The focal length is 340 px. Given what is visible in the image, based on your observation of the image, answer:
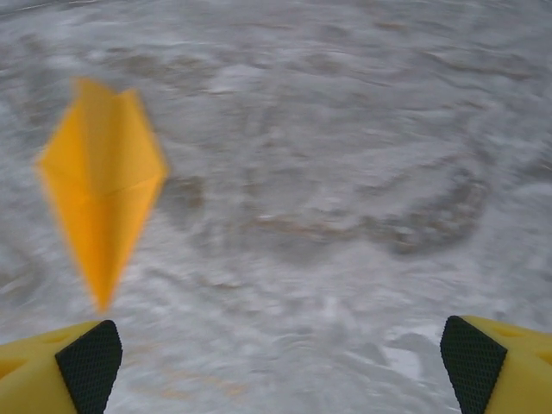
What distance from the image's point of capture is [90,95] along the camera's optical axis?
31.5 cm

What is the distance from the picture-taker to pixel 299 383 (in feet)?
0.858

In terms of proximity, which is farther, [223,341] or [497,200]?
[497,200]

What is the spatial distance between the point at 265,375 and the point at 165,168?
197 millimetres

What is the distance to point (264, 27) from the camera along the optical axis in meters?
0.347

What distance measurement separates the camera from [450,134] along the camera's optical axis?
0.313 metres

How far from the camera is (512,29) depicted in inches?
13.45

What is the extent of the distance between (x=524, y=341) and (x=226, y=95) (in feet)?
1.009

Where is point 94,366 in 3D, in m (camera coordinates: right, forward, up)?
(-0.046, 0.083, -0.040)

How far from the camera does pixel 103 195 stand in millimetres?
296

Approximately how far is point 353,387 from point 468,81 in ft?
0.988

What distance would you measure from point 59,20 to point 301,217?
1.089 ft

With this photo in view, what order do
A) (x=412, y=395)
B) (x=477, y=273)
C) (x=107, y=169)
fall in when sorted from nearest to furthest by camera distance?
1. (x=412, y=395)
2. (x=477, y=273)
3. (x=107, y=169)

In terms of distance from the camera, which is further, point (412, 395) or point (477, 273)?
point (477, 273)

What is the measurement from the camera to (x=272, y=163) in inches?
12.14

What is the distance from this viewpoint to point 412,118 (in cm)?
31.8

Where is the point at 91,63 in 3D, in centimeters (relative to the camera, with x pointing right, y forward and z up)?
(-18.8, 33.9, 14.6)
